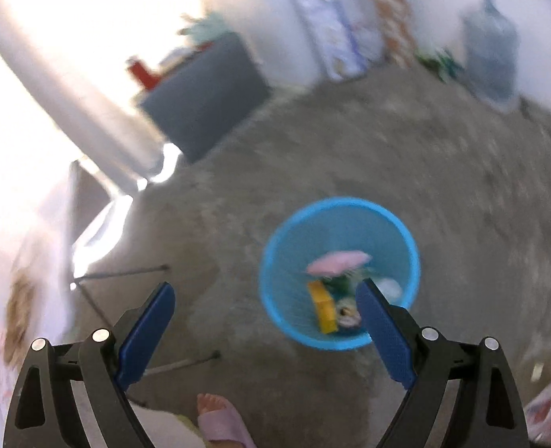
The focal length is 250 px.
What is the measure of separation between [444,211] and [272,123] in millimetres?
745

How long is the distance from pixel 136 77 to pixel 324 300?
40.18 inches

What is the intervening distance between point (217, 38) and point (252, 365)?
117.1 cm

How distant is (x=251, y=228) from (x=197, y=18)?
36.63 inches

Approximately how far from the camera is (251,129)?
1.000 m

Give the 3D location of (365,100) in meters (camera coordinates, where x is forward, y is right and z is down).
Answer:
(0.841, 0.362, -0.486)

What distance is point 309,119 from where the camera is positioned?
893 mm

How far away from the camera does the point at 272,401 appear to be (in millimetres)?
430

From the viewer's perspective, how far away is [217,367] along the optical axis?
1.679 ft

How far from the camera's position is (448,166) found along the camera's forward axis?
1.866ft

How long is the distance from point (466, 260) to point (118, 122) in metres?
1.378

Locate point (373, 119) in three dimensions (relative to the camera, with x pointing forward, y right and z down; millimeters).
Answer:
(771, 351, -370)

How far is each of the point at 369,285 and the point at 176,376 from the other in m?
0.647

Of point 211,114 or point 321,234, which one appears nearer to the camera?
point 321,234

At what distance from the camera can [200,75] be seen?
0.854m

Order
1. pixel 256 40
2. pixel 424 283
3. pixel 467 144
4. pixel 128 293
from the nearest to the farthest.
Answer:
pixel 424 283 < pixel 467 144 < pixel 128 293 < pixel 256 40

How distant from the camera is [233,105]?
1.030 m

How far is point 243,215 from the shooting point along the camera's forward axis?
745 mm

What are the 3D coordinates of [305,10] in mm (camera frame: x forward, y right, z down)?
(710, 130, -860)

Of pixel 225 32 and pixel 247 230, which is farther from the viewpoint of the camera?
pixel 225 32

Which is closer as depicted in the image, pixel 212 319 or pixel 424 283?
pixel 424 283

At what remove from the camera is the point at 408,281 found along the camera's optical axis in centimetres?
36.8

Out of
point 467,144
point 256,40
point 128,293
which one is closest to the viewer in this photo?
point 467,144
